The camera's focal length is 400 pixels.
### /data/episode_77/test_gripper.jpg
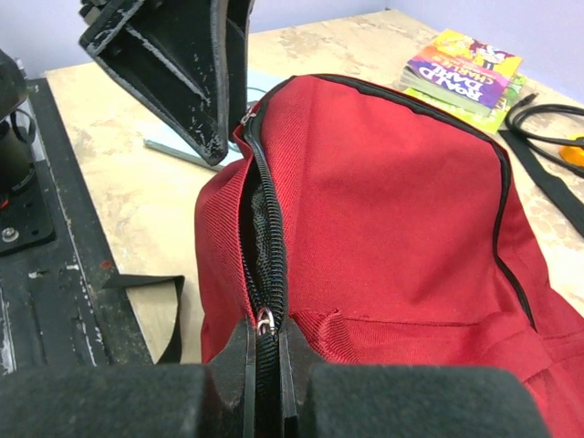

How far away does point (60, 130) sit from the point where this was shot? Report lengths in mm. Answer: Approx. 485mm
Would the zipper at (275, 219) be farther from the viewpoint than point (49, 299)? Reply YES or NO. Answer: NO
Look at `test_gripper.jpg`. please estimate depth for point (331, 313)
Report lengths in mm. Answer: Approx. 234mm
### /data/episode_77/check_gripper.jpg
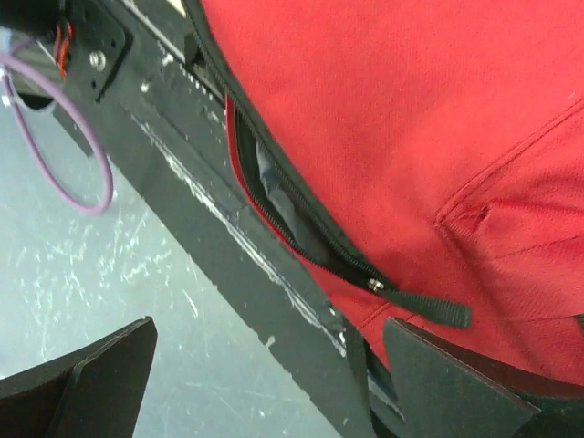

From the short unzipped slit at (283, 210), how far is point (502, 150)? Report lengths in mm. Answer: Approx. 103mm
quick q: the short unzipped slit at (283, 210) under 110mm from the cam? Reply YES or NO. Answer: NO
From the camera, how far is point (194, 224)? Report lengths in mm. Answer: Approx. 318mm
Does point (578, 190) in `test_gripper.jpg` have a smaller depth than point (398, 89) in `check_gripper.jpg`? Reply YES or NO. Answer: NO
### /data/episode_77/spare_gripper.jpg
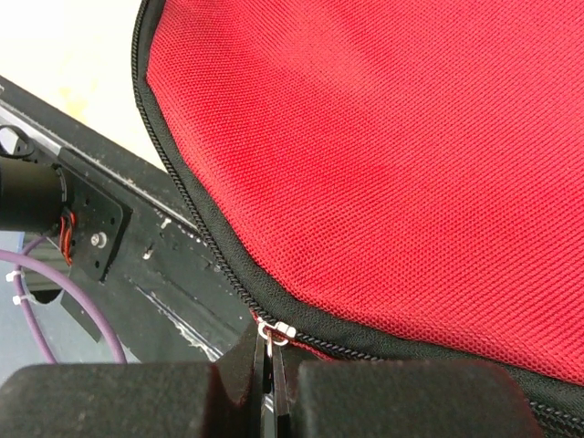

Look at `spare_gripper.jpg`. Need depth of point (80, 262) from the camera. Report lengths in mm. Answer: Approx. 341mm
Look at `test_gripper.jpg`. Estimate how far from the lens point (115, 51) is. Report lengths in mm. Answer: Approx. 188mm
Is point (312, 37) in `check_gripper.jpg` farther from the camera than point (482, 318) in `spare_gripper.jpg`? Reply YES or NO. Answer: YES
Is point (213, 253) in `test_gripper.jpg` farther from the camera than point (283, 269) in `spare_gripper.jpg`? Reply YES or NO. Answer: YES
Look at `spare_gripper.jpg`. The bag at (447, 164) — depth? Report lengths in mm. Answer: Approx. 127mm
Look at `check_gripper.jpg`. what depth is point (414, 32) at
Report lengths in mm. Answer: Approx. 160mm
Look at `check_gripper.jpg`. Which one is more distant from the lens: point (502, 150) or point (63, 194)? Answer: Point (63, 194)
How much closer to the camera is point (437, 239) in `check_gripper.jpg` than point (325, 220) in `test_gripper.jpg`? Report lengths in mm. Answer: 77mm
